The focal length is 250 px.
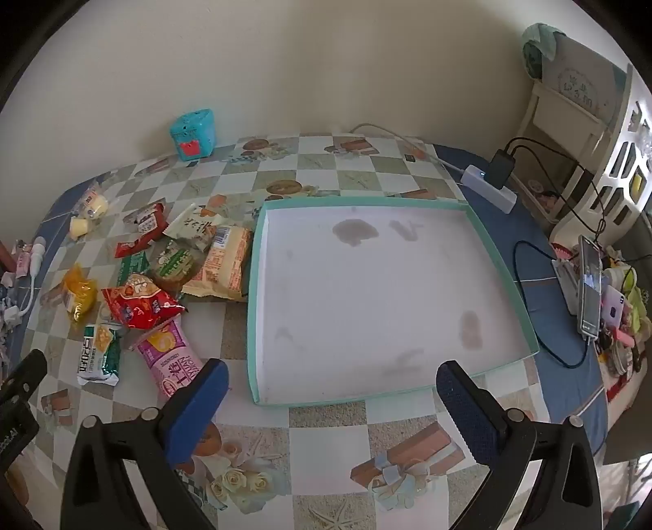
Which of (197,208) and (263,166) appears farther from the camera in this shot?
(263,166)

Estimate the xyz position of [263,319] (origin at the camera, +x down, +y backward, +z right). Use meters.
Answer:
(0.031, -0.236, -0.065)

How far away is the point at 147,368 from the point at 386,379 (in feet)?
0.784

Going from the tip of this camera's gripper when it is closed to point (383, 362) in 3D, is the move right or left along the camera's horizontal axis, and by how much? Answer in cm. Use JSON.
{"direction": "right", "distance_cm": 4.8}

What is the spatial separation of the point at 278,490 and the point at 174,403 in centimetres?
15.3

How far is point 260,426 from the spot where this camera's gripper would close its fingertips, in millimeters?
115

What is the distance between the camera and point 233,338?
226 millimetres

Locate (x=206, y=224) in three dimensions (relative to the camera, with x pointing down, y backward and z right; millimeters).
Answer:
(-78, -279, -154)

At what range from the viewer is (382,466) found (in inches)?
6.62

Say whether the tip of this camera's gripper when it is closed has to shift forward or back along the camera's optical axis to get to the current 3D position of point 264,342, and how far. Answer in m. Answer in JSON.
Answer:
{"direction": "forward", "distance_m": 0.095}

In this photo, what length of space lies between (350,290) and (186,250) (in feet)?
0.631

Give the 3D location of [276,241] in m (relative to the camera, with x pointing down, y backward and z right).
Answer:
(-0.055, -0.289, -0.064)

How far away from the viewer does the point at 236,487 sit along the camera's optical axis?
15.0 centimetres

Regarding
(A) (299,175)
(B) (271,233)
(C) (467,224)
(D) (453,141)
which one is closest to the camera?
(B) (271,233)

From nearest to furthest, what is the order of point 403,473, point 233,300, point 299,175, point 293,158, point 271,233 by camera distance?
point 403,473, point 233,300, point 271,233, point 299,175, point 293,158

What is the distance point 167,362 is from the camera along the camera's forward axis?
0.171 meters

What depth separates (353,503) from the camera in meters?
0.149

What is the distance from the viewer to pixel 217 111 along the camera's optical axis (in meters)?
0.389

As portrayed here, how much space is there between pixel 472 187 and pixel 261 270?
40.6 cm

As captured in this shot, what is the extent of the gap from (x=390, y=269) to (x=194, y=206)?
0.280 m

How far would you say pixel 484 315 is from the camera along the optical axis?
0.821ft

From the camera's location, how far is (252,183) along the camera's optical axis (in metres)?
0.357

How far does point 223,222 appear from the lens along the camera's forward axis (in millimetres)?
290

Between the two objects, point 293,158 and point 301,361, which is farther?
point 293,158

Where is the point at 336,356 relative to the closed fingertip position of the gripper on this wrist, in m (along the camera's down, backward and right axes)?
(0.025, -0.093, 0.004)

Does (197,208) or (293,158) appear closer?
(197,208)

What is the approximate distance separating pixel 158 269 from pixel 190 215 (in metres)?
0.098
